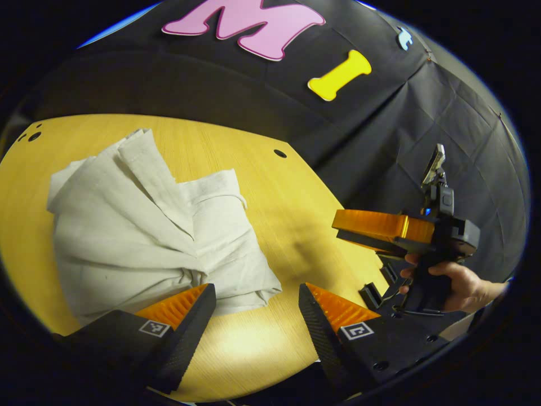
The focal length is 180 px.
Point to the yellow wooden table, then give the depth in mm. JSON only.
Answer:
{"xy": [271, 197], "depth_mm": 424}

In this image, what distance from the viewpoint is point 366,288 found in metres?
0.320

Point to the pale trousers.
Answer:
(147, 231)

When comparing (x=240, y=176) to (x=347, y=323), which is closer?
(x=347, y=323)

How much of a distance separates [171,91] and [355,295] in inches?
28.78

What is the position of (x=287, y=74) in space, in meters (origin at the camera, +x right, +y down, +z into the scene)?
(0.055, -0.425, 0.396)

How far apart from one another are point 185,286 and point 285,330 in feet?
0.551

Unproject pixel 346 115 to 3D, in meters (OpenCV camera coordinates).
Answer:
(0.323, -0.415, 0.630)

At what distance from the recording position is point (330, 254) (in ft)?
1.260

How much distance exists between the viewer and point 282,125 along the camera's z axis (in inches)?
24.74

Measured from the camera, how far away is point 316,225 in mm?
434

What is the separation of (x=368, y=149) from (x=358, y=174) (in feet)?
0.497

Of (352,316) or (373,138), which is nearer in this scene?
(352,316)

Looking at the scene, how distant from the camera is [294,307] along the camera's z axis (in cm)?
24.7

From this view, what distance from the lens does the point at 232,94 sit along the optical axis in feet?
1.419

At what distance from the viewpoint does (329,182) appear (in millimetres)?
890

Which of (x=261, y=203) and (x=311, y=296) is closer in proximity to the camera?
(x=311, y=296)

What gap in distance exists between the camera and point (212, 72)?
33.2 cm

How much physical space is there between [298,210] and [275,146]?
0.353 meters
